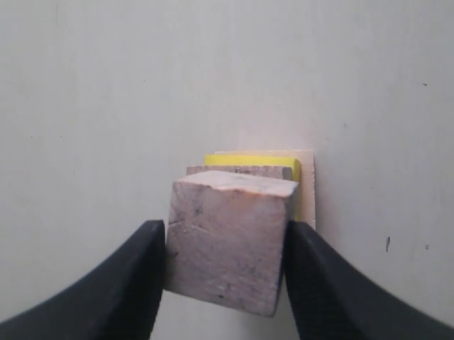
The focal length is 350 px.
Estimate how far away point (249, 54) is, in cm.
36.3
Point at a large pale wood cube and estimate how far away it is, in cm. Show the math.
Location: (229, 217)
Endpoints: (168, 230), (282, 249)
Size in pixels = sqrt((282 - 168)^2 + (249 - 230)^2) = 116 px
Physical size: about 3.7 cm
Depth = focal length * physical size / size in pixels = 350 * 3.7 / 116 = 11.2 cm
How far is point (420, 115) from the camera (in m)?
0.321
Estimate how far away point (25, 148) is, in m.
0.419
